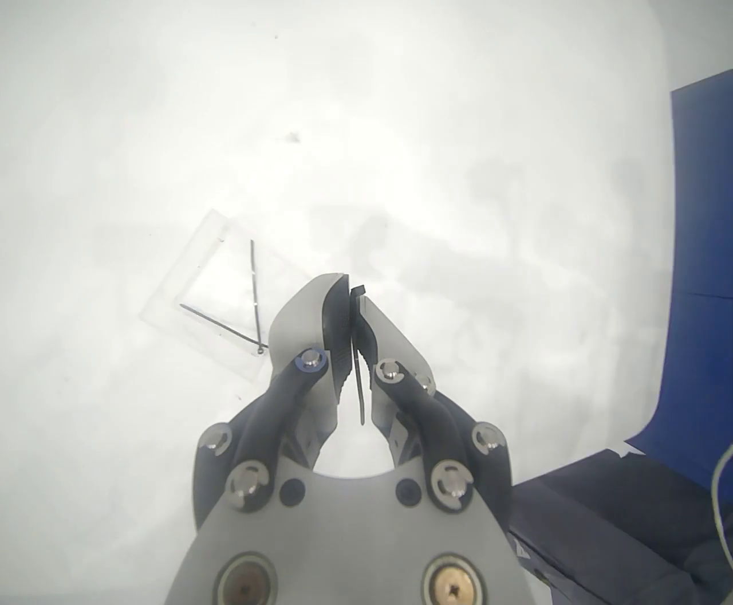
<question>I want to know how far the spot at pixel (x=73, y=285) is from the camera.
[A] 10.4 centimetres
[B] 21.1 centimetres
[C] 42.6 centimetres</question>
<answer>B</answer>
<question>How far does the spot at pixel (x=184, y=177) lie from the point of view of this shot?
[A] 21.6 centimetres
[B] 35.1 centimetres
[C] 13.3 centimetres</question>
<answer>A</answer>
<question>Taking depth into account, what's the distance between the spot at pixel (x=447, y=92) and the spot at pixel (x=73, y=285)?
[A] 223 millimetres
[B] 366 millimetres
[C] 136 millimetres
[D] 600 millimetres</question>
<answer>B</answer>
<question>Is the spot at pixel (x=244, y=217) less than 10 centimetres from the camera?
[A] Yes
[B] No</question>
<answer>B</answer>
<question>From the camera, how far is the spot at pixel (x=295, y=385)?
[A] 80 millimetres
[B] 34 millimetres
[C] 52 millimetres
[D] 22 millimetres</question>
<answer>A</answer>
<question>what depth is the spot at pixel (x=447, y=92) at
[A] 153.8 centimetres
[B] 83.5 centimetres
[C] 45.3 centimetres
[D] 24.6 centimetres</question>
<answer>D</answer>
